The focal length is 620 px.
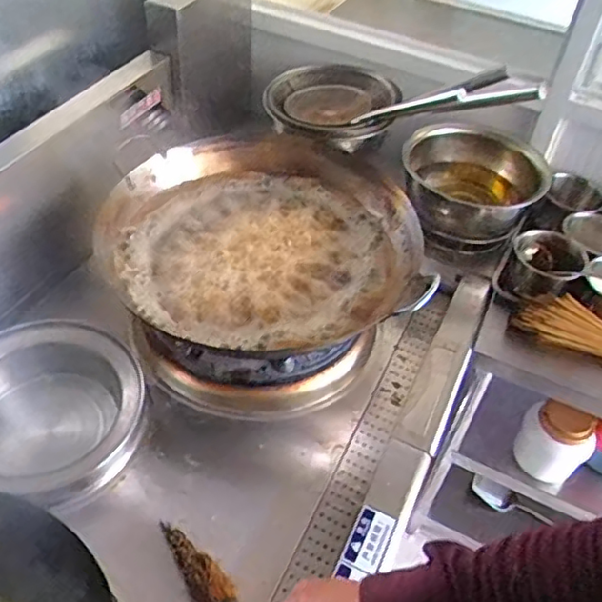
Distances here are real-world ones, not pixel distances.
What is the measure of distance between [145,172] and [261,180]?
21.3 centimetres

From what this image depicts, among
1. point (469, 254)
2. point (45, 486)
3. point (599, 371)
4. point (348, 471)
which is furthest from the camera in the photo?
point (469, 254)

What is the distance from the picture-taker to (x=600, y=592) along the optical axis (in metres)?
0.462

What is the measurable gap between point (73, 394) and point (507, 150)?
0.962m

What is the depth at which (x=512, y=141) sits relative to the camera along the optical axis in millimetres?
1282

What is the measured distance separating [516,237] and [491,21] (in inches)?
48.83

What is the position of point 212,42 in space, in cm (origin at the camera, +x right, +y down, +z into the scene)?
(-20.2, -59.3, 142.6)

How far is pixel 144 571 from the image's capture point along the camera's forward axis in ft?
2.812

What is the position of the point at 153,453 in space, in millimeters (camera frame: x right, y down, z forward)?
(-224, 233, 947)

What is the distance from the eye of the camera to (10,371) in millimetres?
936

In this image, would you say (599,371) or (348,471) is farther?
(599,371)

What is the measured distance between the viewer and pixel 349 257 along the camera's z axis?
1.065 m

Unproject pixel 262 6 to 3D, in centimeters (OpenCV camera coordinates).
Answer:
(-8.9, -68.0, 143.4)

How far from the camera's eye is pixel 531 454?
4.127 feet

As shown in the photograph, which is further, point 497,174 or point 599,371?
point 497,174

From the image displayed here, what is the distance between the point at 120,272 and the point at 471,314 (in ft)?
2.329

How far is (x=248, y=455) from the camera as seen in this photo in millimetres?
1022

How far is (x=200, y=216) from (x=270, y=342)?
0.312 m

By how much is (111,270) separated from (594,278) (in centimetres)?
83.9

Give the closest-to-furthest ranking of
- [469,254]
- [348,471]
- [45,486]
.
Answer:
1. [45,486]
2. [348,471]
3. [469,254]

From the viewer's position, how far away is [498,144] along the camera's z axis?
129.9 cm

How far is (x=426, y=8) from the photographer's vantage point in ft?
7.398

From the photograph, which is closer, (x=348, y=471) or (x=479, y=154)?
(x=348, y=471)
